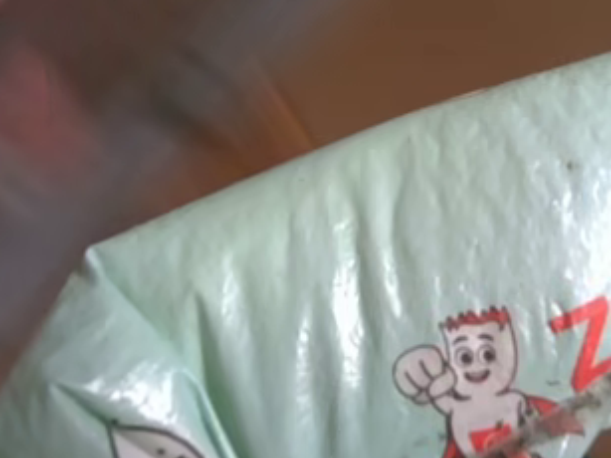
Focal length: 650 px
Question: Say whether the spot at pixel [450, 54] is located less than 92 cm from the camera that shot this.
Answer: yep

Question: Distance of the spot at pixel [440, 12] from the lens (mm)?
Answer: I'd say 489 mm.

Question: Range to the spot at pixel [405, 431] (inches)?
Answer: Estimated at 3.3 in.

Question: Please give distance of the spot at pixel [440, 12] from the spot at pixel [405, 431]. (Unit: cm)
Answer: That's roughly 45.9 cm.

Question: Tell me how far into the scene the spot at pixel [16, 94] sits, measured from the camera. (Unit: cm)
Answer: Looks like 41.4 cm.

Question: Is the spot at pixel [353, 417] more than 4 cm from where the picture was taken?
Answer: yep

